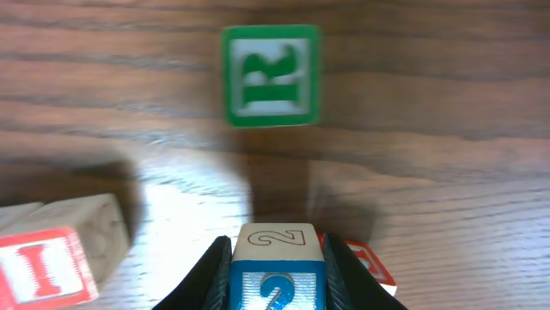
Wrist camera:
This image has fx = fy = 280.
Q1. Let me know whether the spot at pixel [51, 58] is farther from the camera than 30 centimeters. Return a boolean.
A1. False

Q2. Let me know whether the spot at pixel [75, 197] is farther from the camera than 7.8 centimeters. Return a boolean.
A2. True

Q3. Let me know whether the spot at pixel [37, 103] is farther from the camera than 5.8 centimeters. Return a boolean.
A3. True

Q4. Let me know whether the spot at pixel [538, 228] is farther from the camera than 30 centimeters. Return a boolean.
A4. False

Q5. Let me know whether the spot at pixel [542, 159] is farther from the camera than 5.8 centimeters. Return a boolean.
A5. True

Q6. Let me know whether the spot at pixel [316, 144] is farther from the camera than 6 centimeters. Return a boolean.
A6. True

